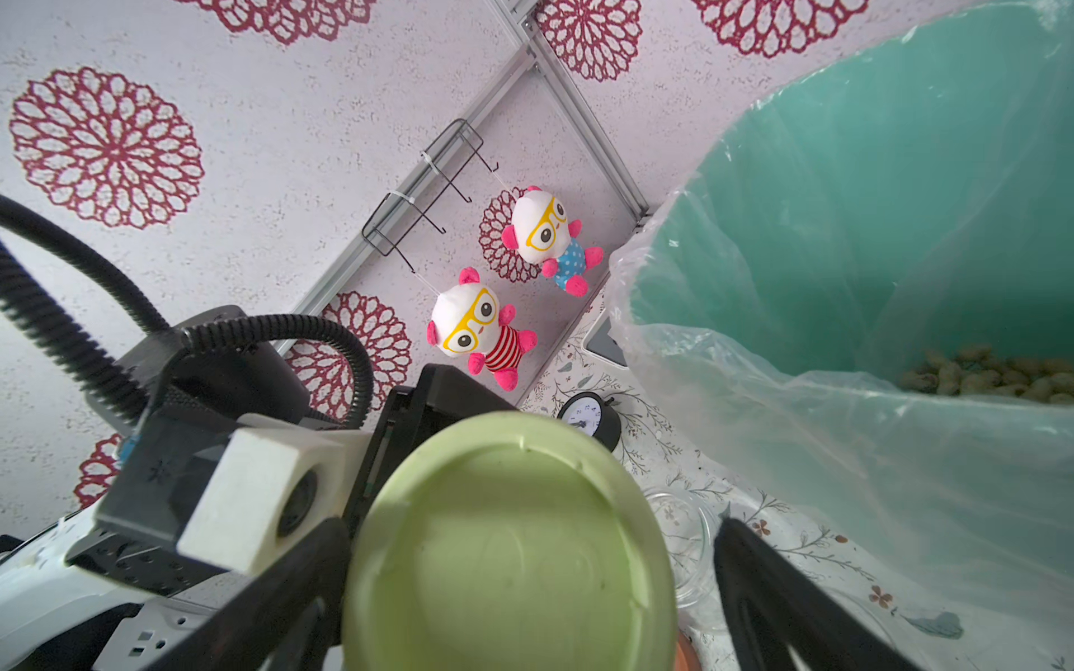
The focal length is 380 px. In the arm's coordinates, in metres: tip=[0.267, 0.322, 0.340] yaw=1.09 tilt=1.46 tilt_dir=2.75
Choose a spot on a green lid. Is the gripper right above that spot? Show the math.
Green lid: pixel (510, 551)
Spot straight below the gripper: (535, 542)
Error right in the image ≈ -0.002 m
Error up in the image ≈ -0.005 m
Image right, in the arm's axes = (cos(yaw), sin(yaw)) = (cos(1.09), sin(1.09)) = (0.462, 0.887)
Image up, in the arm's axes = (-sin(yaw), cos(yaw)) = (-0.887, 0.462)
Move = error right × image right + error up × image up = -0.002 × (0.462, 0.887) + (-0.005) × (-0.887, 0.462) = (0.004, -0.004) m
New position = tip + move = (0.267, 0.322) + (0.004, -0.004) = (0.271, 0.318) m
Length of the move = √(0.004² + (-0.004)²) = 0.006 m
Lined up (within 0.02 m)? 0.006 < 0.02, so yes
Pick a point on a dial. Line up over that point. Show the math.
Dial: pixel (585, 406)
Spot straight below the gripper: (535, 542)
Error right in the image ≈ -0.139 m (measured in the arm's xy plane; from this camera angle, the point appears right of the landing spot)
Error up in the image ≈ 0.330 m
Image right, in the arm's axes = (cos(yaw), sin(yaw)) = (cos(1.09), sin(1.09)) = (0.462, 0.887)
Image up, in the arm's axes = (-sin(yaw), cos(yaw)) = (-0.887, 0.462)
Move = error right × image right + error up × image up = -0.139 × (0.462, 0.887) + 0.330 × (-0.887, 0.462) = (-0.357, 0.029) m
New position = tip + move = (0.267, 0.322) + (-0.357, 0.029) = (-0.090, 0.351) m
Length of the move = √((-0.357)² + 0.029²) = 0.358 m
Lined up before the move (within 0.02 m)? 0.358 ≥ 0.02, so no
